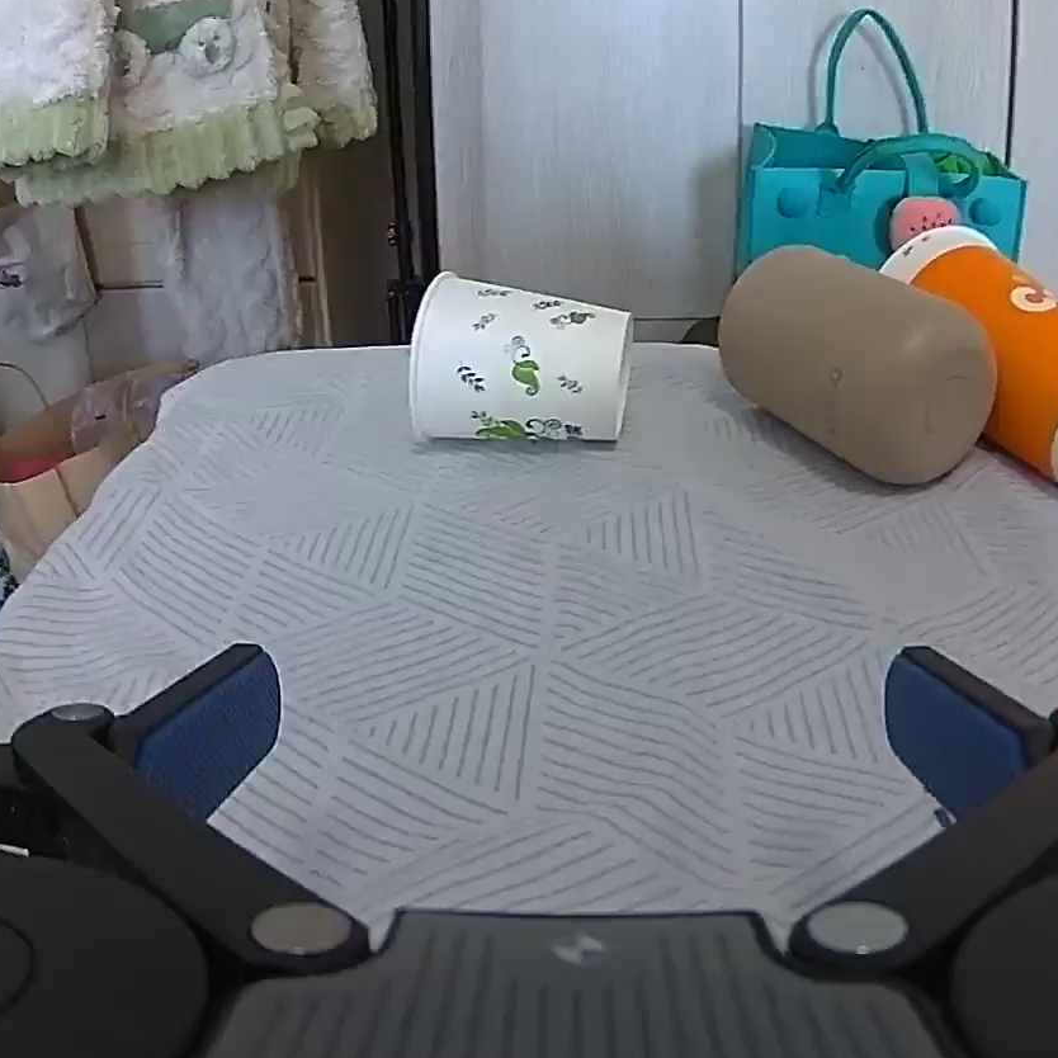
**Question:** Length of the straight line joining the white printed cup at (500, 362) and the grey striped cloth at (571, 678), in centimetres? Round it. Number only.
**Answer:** 14

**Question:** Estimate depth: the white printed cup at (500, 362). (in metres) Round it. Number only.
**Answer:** 0.36

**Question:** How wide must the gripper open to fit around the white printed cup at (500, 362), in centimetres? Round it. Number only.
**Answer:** 6

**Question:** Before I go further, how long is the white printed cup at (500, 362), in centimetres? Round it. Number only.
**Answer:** 8

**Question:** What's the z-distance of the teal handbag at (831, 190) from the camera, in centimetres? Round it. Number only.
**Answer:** 86

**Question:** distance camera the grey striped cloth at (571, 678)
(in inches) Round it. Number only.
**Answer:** 10

